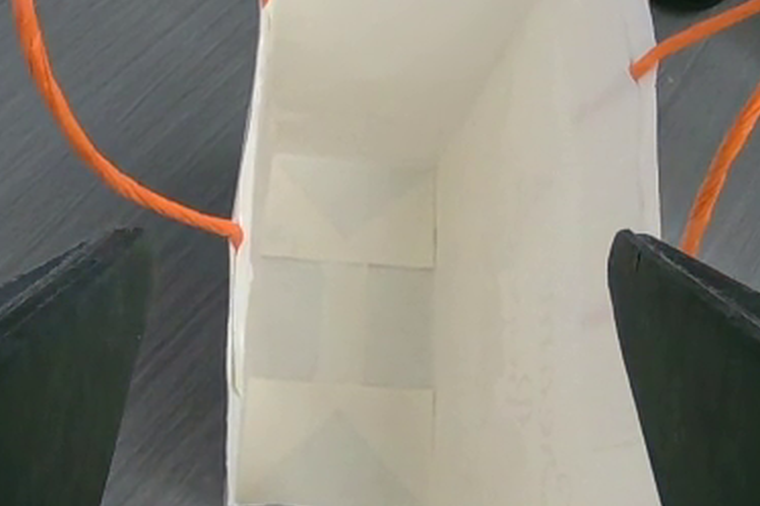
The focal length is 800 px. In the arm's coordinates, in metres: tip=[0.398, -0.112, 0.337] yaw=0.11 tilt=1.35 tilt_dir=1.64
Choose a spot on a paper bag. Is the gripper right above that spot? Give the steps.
Paper bag: pixel (450, 143)
Going straight down, the gripper lands at: (274, 444)
Error right in the image ≈ 0.091 m
Error up in the image ≈ 0.166 m
Image right, in the arm's axes = (cos(yaw), sin(yaw)) = (cos(0.11), sin(0.11)) = (0.994, 0.110)
Image up, in the arm's axes = (-sin(yaw), cos(yaw)) = (-0.110, 0.994)
Move = error right × image right + error up × image up = 0.091 × (0.994, 0.110) + 0.166 × (-0.110, 0.994) = (0.072, 0.175) m
Goal = tip + move = (0.398, -0.112) + (0.072, 0.175) = (0.470, 0.063) m
Length of the move = √(0.072² + 0.175²) = 0.189 m
Lined up (within 0.02 m)? 0.189 ≥ 0.02, so no
